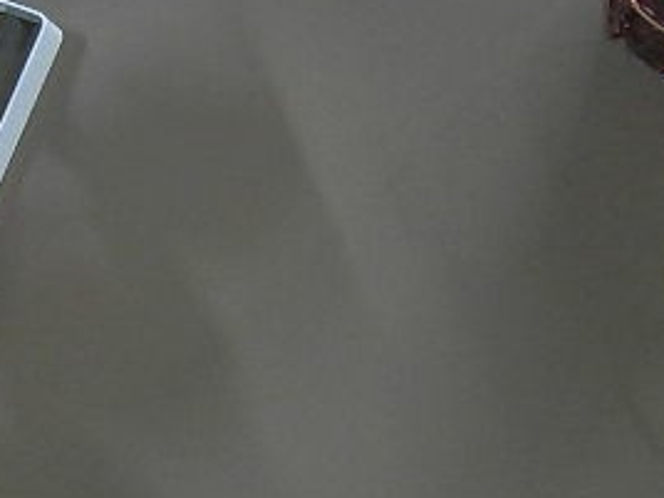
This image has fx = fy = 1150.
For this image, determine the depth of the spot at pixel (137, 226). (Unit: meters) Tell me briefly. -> 0.442 meters or so.
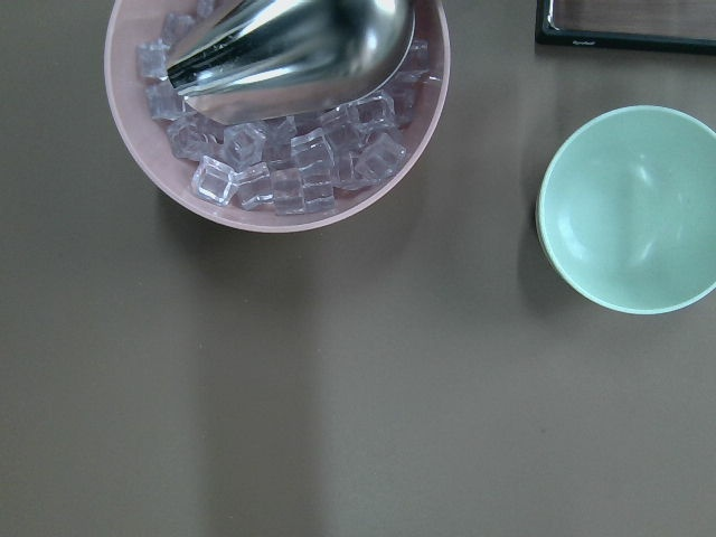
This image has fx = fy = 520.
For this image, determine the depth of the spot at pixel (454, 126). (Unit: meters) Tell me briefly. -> 0.388 meters or so.
